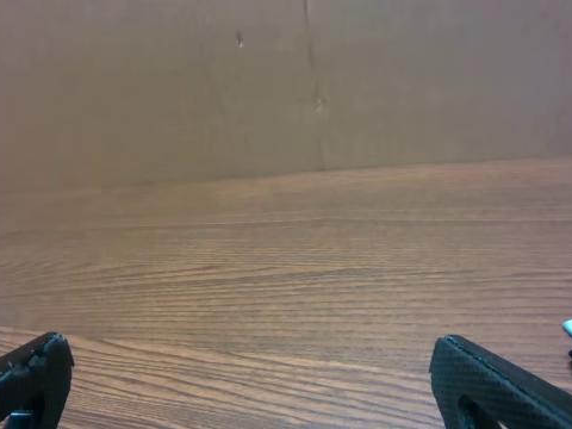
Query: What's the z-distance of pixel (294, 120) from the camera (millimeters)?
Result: 603mm
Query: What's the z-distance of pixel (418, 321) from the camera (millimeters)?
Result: 335mm
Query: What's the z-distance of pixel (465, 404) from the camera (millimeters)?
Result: 86mm
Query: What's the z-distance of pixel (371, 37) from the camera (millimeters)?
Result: 525mm
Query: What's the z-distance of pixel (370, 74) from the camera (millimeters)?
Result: 550mm
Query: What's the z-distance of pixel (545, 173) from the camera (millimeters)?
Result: 520mm
